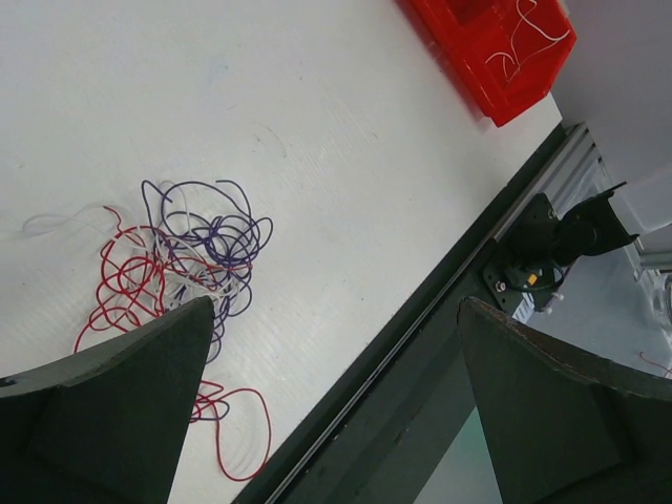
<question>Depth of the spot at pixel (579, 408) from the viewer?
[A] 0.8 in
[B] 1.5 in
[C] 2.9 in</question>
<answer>C</answer>
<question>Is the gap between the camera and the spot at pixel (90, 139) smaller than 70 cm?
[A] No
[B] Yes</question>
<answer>B</answer>
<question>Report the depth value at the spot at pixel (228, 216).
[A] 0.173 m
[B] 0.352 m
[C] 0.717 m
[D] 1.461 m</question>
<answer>B</answer>
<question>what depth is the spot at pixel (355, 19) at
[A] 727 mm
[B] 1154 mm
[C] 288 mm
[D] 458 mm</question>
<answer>D</answer>
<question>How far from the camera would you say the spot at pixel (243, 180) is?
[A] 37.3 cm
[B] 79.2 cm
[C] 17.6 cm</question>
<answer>A</answer>
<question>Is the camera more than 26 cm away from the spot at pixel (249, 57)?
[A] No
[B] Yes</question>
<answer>B</answer>
